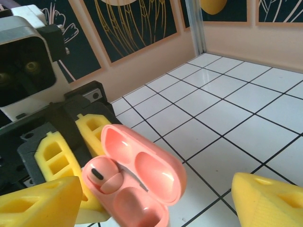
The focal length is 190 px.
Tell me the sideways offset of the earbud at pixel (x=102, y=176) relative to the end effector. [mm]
left by 29
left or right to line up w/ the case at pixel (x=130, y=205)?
left
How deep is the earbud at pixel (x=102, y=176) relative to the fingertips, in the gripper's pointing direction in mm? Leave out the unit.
8
